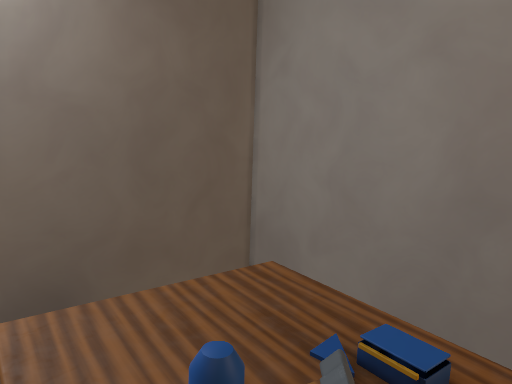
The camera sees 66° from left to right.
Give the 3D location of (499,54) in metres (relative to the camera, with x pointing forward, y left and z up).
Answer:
(1.452, -0.906, 0.512)

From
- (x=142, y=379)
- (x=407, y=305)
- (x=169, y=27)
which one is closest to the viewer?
(x=142, y=379)

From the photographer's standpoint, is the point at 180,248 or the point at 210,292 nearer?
the point at 210,292

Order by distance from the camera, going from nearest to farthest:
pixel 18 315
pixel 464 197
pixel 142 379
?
1. pixel 142 379
2. pixel 464 197
3. pixel 18 315

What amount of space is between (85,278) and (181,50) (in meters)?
1.405

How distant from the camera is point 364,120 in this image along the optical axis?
1953 millimetres

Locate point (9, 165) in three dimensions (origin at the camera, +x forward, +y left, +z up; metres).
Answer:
(1.854, 1.171, 0.126)

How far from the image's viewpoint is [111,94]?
208.5 cm

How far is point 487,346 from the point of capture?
1.561m

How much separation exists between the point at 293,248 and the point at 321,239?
10.12 inches

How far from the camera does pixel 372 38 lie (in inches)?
74.10

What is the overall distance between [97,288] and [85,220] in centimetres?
40.2

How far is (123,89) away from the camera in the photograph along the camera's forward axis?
2.119 metres

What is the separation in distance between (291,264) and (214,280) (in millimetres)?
1390

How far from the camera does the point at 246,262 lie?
9.274 feet

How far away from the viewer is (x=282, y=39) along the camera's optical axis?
2.389 meters

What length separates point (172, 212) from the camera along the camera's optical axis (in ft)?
7.902

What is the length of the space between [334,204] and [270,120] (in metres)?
0.740

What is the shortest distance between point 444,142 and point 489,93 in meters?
0.246

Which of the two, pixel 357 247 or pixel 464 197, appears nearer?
pixel 464 197

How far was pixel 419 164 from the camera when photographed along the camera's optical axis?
1.736 metres

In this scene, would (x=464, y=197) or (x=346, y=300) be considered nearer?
(x=346, y=300)

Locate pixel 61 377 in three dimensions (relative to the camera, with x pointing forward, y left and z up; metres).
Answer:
(0.688, 0.343, -0.327)
